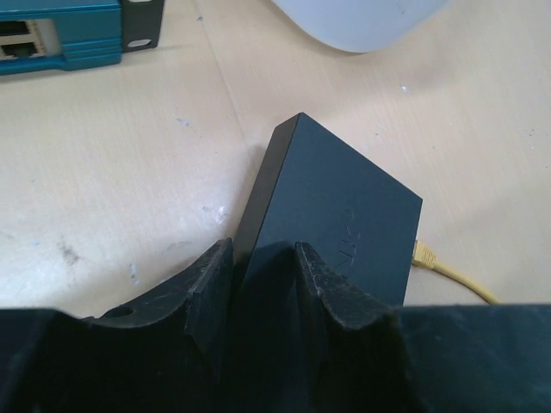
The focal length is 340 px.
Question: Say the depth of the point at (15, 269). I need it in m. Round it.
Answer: 0.14 meters.

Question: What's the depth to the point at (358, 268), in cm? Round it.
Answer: 17 centimeters.

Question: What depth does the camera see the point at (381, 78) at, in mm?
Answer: 243 millimeters.

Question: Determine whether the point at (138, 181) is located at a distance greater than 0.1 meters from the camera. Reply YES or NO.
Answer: YES.

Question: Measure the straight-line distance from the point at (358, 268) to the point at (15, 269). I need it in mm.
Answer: 152 millimeters.

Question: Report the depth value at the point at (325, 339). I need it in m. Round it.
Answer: 0.07 meters.

